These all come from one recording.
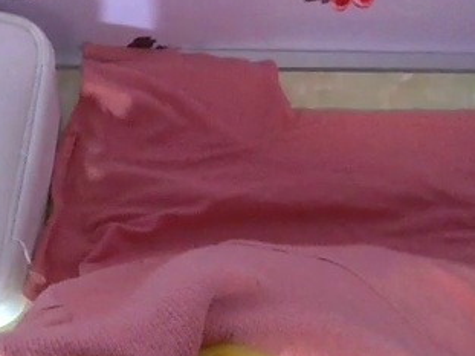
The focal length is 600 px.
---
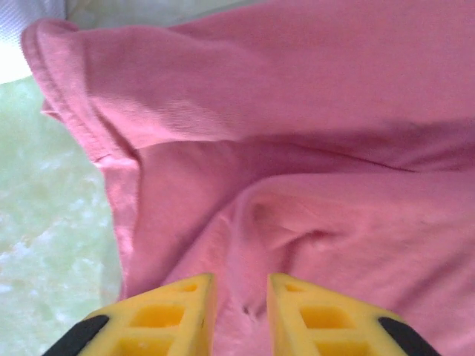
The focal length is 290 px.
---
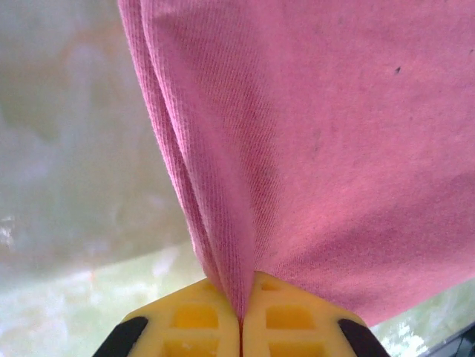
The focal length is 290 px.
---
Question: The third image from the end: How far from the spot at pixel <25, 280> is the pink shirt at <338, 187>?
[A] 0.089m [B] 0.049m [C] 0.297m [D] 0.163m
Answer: C

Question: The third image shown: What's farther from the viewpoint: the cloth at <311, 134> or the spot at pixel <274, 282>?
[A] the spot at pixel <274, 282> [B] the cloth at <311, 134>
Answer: B

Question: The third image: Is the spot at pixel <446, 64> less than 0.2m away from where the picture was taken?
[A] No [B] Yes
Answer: B

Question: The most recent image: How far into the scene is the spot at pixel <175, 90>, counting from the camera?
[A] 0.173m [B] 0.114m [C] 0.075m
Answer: C

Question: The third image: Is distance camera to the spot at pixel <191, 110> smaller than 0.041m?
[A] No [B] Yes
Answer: A

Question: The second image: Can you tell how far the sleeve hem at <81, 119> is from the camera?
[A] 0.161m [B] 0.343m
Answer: A

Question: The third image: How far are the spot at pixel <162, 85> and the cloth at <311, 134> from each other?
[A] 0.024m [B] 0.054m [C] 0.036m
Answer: B

